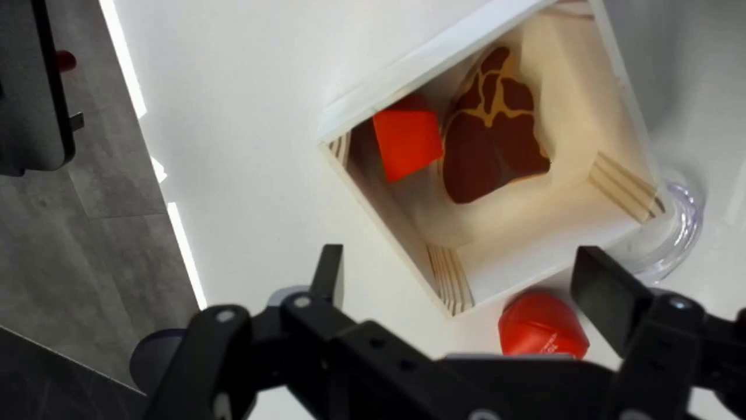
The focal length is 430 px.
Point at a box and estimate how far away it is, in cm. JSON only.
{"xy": [480, 248], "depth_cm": 28.0}
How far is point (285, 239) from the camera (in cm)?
28.7
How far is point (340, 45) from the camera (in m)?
0.232
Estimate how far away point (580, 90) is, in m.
0.239
